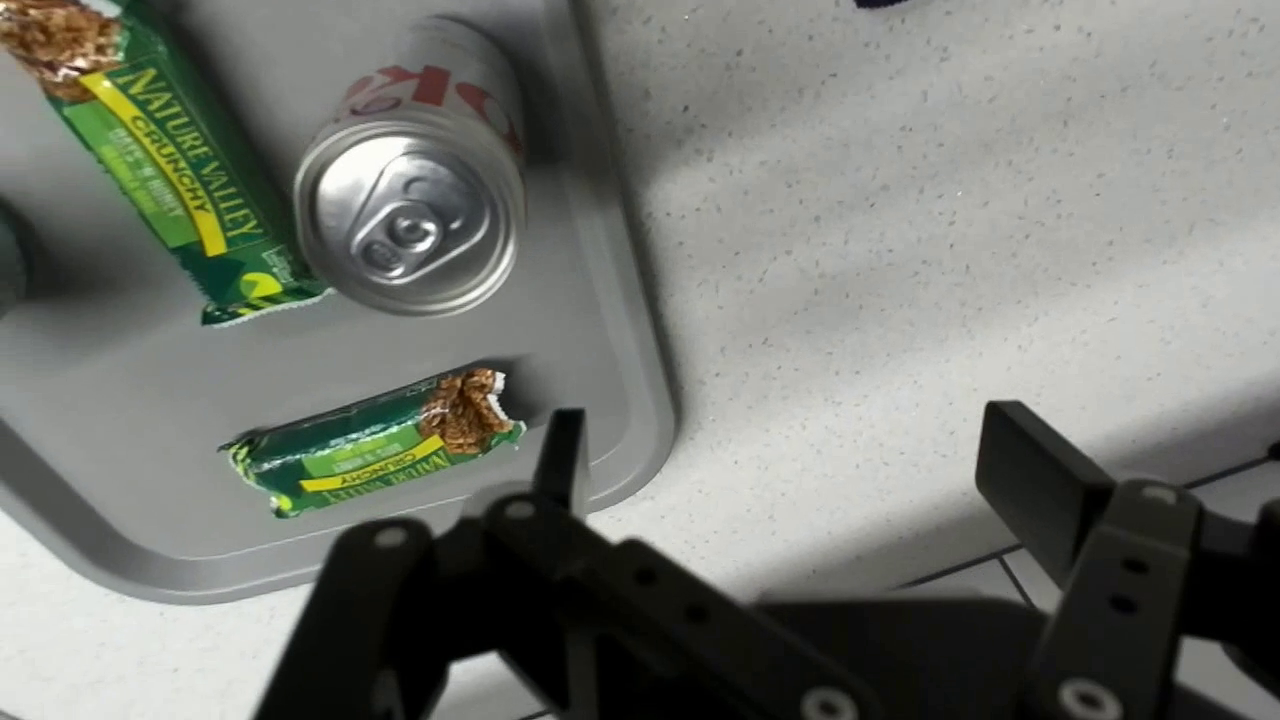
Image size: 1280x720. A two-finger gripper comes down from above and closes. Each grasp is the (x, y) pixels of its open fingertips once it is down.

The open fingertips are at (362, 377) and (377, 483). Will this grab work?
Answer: Yes

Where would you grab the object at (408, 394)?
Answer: [[346, 360], [449, 480]]

